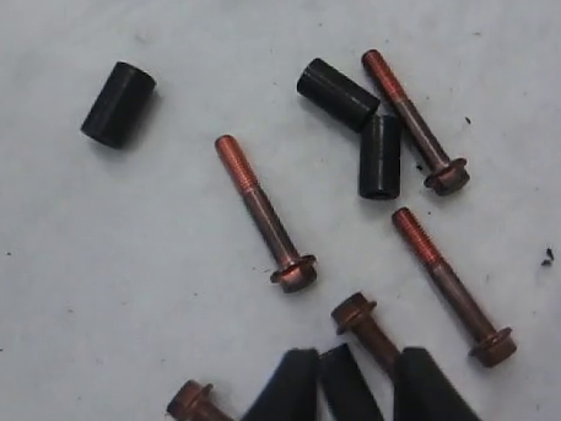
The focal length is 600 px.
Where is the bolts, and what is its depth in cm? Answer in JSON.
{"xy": [265, 214], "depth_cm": 24.5}
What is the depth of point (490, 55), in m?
0.274
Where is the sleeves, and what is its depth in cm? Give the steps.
Pixel: (117, 103)
Edges: (101, 142), (142, 70)
Size in pixels = √((142 − 101)² + (142 − 70)²) = 83 px
True size ≈ 3.5 cm
Depth = focal length × true size ÷ size in pixels = 600 × 3.5 ÷ 83 = 25.3 cm
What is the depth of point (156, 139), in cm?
26.1
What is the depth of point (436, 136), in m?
0.267
